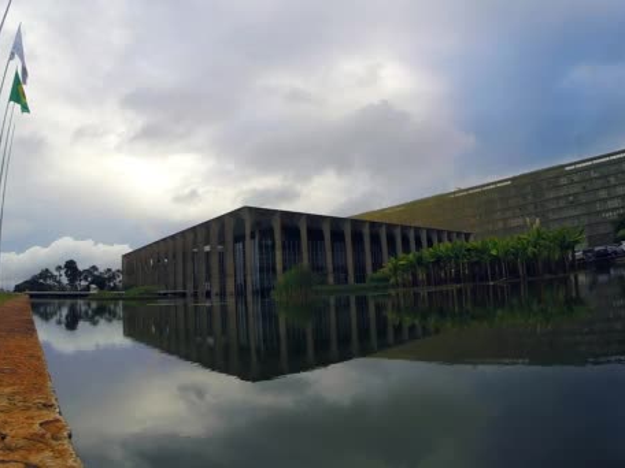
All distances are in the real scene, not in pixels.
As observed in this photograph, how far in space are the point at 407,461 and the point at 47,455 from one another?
2.87m

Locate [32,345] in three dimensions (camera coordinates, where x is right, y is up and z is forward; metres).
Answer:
(-5.94, -2.37, 9.60)

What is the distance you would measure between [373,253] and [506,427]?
5895 cm

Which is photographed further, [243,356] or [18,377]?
[243,356]

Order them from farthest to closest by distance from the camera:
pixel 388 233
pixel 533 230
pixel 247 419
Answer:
pixel 388 233, pixel 533 230, pixel 247 419

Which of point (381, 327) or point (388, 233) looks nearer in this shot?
point (381, 327)

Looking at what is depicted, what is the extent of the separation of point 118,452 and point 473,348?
250 inches

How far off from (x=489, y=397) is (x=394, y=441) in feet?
5.69

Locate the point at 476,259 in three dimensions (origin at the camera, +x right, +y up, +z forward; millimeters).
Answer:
(12719, -1967, 34318)

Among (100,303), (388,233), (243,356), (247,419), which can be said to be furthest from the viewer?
(388,233)

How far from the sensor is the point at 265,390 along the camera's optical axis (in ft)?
21.6

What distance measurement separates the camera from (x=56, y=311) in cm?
3219

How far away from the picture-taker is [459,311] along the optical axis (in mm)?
14916

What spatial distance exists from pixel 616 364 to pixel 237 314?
19629 mm

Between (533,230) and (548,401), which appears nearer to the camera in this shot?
(548,401)

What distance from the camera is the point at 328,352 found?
942 centimetres

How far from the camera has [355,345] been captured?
10043mm

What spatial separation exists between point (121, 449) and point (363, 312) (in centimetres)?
1406

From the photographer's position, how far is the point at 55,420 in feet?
14.4

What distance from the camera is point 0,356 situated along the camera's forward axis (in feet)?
25.0

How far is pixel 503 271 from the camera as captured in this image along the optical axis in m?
34.5

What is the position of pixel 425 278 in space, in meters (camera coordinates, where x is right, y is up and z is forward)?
(9.39, -3.69, 36.77)

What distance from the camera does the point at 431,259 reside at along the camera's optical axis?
34831mm
